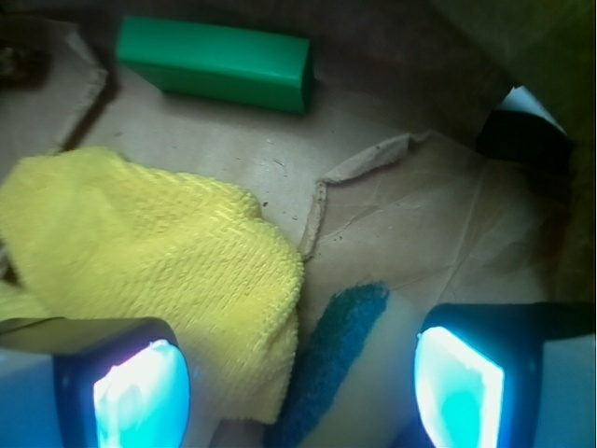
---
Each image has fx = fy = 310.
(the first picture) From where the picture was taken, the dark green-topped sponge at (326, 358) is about 7.8 cm away.
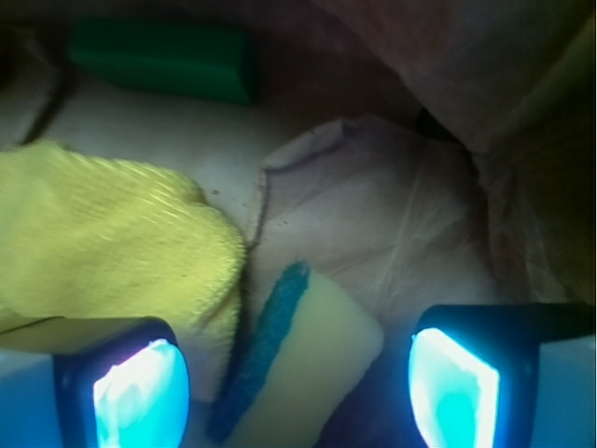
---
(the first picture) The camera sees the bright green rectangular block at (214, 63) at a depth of 9.3 cm.
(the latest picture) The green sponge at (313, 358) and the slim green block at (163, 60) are 9.9 cm apart.
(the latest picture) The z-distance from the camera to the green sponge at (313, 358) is 7.7 cm.
